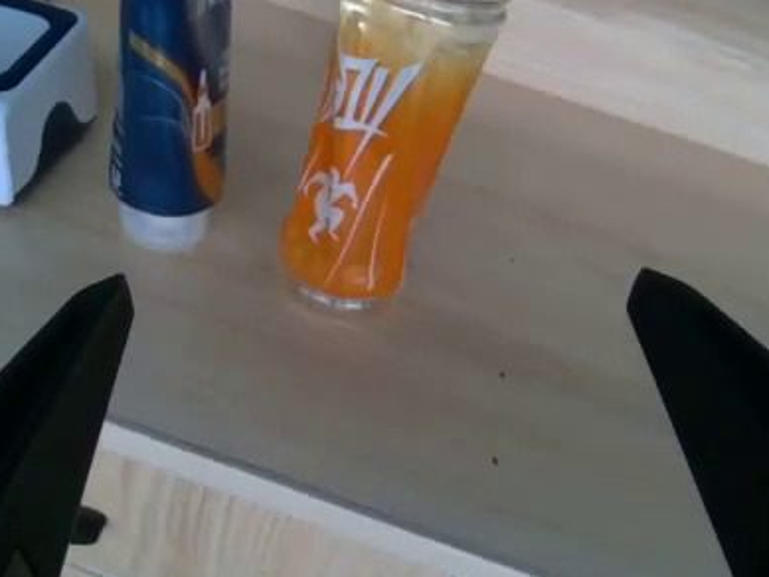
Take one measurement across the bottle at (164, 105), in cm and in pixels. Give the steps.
Real span ≈ 4.5 cm
Opposite edges: (119, 104), (224, 108)
Span in the image = √((224 − 119)² + (108 − 104)²) = 105 px
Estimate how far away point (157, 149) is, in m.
0.279
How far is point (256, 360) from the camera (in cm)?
29.7
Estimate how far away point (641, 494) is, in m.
0.289
